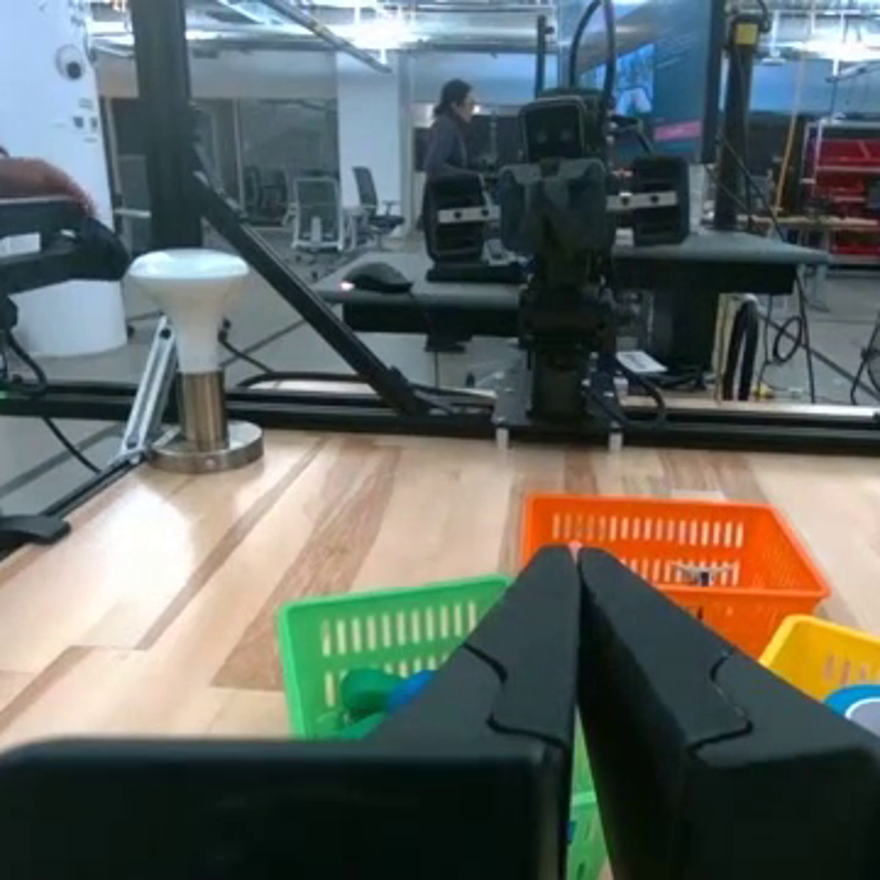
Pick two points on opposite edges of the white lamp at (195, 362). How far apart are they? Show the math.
Real size ≈ 18.0 cm
Opposite edges: (186, 251), (204, 470)
Apparent size = √((204 − 186)² + (470 − 251)²) = 220 px
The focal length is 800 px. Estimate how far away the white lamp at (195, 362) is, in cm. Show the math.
Depth = focal length × real size ÷ apparent size = 800 × 18.0 ÷ 220 = 65.5 cm
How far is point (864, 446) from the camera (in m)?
0.753
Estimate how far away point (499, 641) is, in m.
0.075
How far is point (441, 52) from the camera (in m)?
3.943
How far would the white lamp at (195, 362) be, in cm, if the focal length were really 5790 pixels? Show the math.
Depth = focal length × real size ÷ apparent size = 5790 × 18.0 ÷ 220 = 473.7 cm
